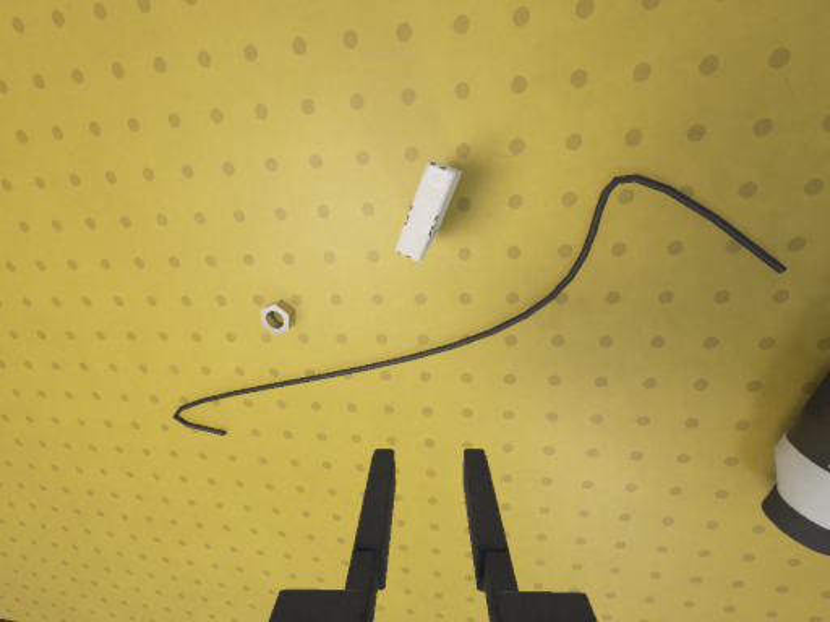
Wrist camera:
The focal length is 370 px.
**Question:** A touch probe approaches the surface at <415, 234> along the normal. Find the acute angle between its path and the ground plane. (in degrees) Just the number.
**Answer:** 90

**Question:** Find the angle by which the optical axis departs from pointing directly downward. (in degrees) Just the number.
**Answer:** 23

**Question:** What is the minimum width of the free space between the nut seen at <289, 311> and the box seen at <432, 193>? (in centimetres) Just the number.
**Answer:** 8

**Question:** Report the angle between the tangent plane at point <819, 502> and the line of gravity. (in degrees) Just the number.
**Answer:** 36

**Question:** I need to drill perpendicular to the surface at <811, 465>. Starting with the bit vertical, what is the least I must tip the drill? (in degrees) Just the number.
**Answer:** 73

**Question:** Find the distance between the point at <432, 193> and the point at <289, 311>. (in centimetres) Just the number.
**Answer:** 12

